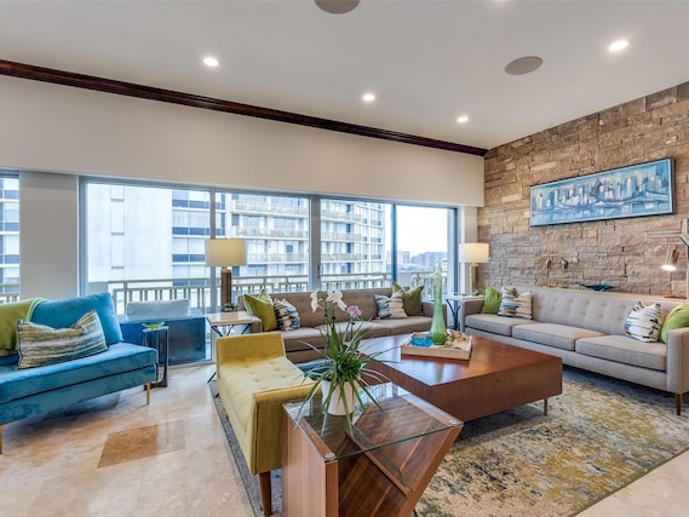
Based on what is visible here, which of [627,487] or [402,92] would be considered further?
[402,92]

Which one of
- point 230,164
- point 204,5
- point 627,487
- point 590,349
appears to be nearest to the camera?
point 627,487

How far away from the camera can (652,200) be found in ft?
11.9

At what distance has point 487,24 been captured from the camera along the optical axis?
256 centimetres

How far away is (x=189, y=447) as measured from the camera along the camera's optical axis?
7.52ft

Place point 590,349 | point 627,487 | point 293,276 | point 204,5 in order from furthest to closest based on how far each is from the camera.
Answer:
point 293,276 → point 590,349 → point 204,5 → point 627,487

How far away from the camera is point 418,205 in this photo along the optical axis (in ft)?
18.0

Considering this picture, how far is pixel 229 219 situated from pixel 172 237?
0.66 m

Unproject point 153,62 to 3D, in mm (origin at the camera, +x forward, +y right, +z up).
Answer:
(3142, -1675, 1720)

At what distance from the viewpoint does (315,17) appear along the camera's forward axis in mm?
2514

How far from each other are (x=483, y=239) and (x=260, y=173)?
3646 millimetres

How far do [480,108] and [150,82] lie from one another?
138 inches

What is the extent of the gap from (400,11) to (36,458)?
3.70 metres

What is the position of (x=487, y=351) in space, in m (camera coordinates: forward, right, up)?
(2.83, 1.16, -0.75)

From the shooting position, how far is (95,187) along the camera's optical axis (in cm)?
378

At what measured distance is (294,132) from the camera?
432cm

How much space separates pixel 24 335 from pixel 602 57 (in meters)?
5.05

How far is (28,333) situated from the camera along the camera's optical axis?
2.62 meters

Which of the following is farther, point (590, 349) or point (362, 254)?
point (362, 254)

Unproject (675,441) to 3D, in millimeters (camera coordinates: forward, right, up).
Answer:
(2238, 2139, -1183)

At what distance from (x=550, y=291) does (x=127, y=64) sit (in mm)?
4995

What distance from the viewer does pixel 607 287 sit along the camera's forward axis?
3.92 m

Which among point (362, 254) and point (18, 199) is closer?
point (18, 199)
